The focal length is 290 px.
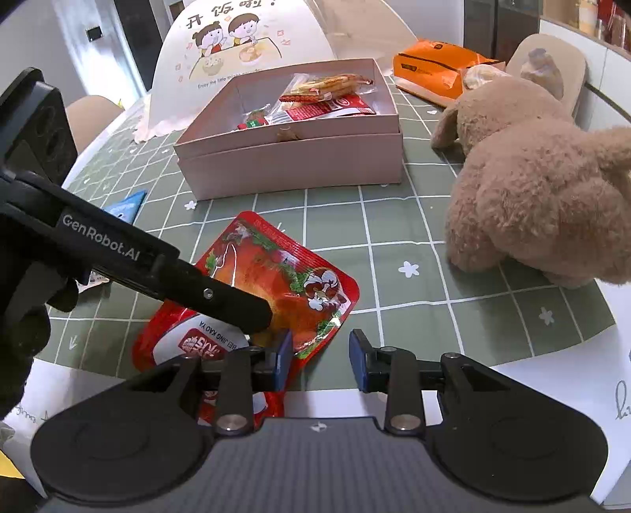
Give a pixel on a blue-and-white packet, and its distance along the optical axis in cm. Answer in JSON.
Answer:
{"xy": [124, 205], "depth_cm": 28.5}

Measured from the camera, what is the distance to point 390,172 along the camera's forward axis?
238 millimetres

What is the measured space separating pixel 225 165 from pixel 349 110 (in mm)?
137

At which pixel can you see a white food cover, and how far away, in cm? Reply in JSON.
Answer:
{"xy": [236, 59], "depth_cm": 38.2}

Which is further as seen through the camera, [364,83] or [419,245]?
[364,83]

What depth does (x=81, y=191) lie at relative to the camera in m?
0.374

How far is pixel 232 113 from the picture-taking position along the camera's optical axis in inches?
13.29

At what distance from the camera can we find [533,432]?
0.042 metres

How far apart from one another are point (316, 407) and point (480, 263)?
13.0 centimetres

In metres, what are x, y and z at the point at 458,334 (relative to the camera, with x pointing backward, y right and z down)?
(-0.160, 0.084, 0.041)

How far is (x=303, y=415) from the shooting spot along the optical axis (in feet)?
0.478

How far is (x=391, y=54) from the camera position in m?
0.526

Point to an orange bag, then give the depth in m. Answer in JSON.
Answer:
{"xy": [438, 71], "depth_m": 0.310}

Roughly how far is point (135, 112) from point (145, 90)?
9.612 feet

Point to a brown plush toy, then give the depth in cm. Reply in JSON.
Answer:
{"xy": [544, 205], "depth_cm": 9.4}

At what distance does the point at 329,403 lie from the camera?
148 mm

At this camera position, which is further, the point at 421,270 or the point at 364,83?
the point at 364,83

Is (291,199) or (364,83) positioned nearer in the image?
(291,199)

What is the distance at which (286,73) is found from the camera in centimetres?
33.2

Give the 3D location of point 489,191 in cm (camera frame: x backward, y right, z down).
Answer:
(-11.8, 8.0, -3.5)

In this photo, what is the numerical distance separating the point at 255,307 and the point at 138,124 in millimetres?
605
